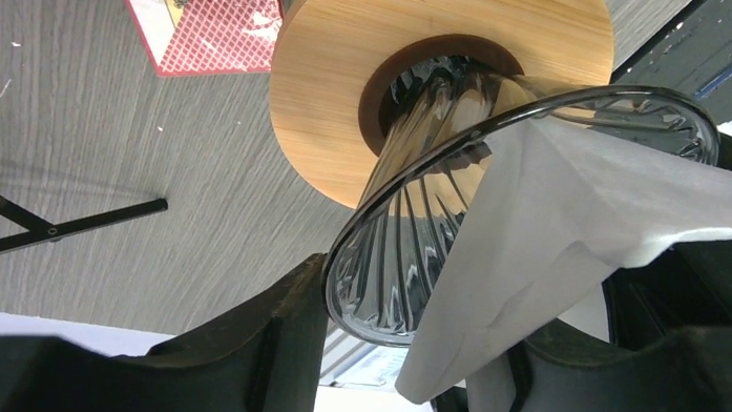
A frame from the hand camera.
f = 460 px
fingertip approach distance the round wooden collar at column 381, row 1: 45mm.
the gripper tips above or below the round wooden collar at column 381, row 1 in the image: Below.
